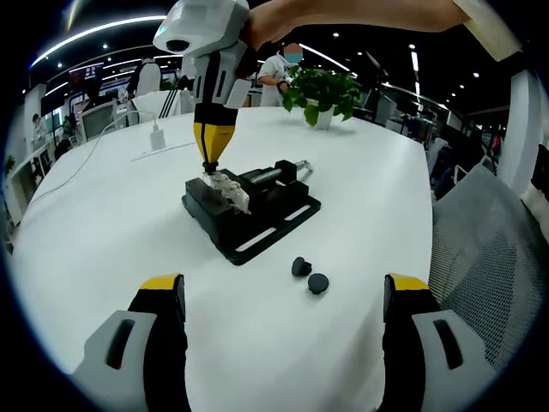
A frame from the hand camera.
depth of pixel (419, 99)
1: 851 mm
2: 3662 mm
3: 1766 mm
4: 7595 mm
2
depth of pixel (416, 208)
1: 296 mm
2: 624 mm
1
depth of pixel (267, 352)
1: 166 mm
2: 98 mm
2
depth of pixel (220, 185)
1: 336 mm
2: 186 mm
2
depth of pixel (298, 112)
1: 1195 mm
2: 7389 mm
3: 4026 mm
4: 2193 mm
1
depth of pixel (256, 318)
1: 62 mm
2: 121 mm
2
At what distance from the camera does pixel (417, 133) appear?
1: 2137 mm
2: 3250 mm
2
